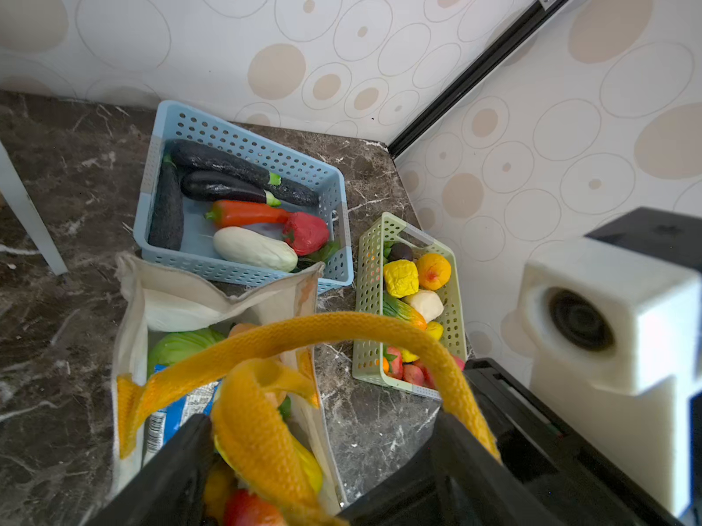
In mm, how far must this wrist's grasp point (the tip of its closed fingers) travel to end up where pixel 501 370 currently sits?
105

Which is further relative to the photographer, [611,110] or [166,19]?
[611,110]

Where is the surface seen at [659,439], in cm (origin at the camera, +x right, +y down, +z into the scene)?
(9.1, 4.9, 9.7)

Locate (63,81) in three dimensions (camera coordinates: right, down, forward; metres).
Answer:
(-0.391, -0.232, 0.359)

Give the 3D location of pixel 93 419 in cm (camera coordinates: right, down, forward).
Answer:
(-27.1, 15.4, 28.0)

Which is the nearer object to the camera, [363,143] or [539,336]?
[539,336]

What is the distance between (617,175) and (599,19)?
0.847 ft

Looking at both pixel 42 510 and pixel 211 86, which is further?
pixel 211 86

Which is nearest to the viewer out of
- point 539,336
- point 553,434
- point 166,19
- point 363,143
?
point 539,336

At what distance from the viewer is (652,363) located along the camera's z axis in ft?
0.261

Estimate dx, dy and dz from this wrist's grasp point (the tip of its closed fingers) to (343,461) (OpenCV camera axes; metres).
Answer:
(-0.003, 0.224, 0.342)

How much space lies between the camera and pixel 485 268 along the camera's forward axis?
0.762m

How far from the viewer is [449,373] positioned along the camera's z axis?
0.341ft

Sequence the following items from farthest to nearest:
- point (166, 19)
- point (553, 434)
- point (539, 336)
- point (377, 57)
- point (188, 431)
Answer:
point (377, 57)
point (166, 19)
point (553, 434)
point (539, 336)
point (188, 431)

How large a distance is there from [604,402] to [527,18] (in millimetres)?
749

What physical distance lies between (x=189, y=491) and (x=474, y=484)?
0.246ft

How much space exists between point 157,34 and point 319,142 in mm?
349

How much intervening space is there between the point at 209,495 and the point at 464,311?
2.279 ft

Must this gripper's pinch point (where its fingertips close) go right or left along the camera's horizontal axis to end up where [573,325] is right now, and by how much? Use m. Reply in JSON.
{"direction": "right", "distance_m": 0.076}

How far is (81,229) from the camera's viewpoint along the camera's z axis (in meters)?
0.328

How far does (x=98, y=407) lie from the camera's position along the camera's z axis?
0.938 feet

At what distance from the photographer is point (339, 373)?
0.483 metres

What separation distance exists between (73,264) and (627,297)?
457mm

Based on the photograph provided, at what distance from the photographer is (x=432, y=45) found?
600mm

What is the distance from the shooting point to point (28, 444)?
246mm

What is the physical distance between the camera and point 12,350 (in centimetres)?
25.8

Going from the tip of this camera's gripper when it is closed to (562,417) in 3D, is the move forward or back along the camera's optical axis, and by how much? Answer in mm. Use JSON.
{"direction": "forward", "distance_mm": 40}
